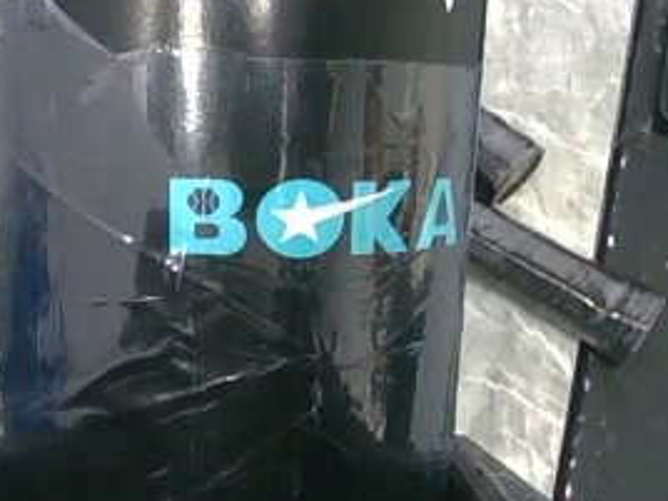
lens-to-spot at (56, 320) distance (cm): 10.2
the dark cylindrical tube @ (218, 307) distance from viewpoint (cm): 9.9
the spot at (355, 158) observed depth (cm): 10.0
sensor-to-spot at (330, 307) distance (cm): 10.2
measured depth of the spot at (133, 188) (cm): 9.7
the spot at (330, 307)–the dark cylindrical tube @ (218, 307) distance (cm): 1.2
sensor-to-spot at (305, 252) distance (cm): 10.0
